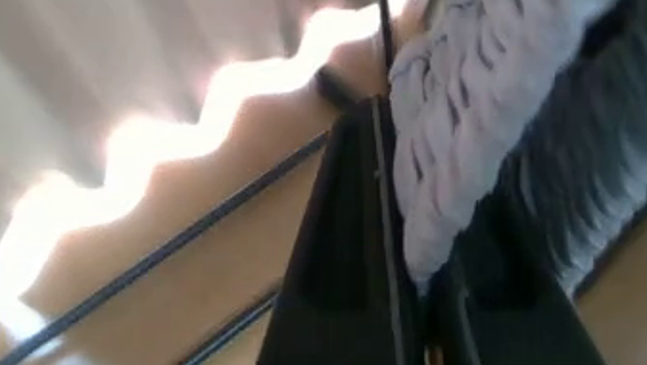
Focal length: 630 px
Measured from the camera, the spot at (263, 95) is 1007 millimetres away.
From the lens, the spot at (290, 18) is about 947 millimetres away.
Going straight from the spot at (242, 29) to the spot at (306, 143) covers 193 millimetres.
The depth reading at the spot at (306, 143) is 953 millimetres.
